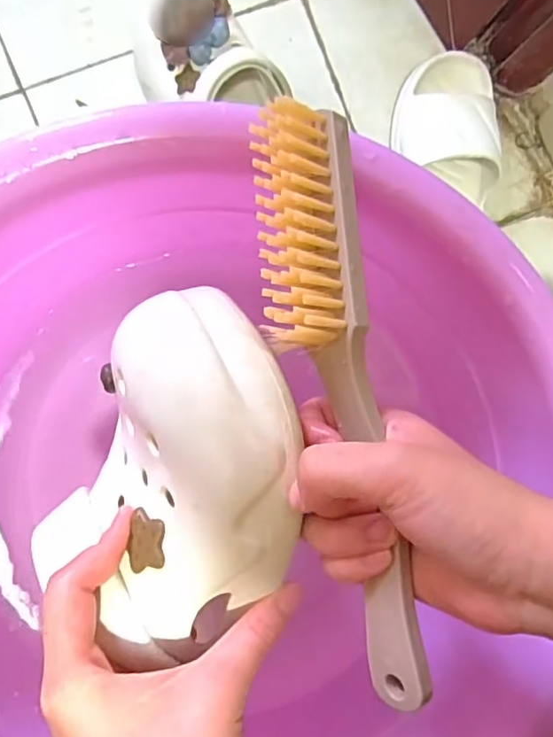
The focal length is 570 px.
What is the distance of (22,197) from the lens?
26.3 cm

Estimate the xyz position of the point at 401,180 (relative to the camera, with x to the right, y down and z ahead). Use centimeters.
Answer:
(6.0, -9.0, 27.0)

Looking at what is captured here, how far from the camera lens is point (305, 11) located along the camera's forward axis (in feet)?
1.96

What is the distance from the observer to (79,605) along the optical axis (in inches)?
8.97

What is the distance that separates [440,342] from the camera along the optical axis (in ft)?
1.16

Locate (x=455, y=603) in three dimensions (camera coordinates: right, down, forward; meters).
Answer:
(0.066, 0.087, 0.210)

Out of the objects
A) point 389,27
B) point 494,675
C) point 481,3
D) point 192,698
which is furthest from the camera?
point 389,27

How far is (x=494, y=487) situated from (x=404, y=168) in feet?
0.51

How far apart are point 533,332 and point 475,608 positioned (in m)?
0.15

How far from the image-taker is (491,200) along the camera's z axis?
60.8cm

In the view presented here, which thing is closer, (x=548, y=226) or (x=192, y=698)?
(x=192, y=698)

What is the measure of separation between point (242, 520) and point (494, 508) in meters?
0.10

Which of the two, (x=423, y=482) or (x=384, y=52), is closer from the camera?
(x=423, y=482)

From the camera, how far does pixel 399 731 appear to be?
342mm

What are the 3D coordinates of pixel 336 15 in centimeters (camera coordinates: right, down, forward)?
(6.3, -37.4, 60.0)

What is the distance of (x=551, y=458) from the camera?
30.7 centimetres

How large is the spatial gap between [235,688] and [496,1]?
23.34 inches

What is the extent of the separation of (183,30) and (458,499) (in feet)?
1.59

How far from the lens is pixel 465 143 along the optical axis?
0.56 metres

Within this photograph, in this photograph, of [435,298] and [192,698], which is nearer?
[192,698]

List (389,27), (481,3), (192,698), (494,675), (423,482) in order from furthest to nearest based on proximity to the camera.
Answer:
(389,27)
(481,3)
(494,675)
(192,698)
(423,482)

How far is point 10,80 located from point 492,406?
55.6 cm

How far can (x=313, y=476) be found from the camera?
204 mm
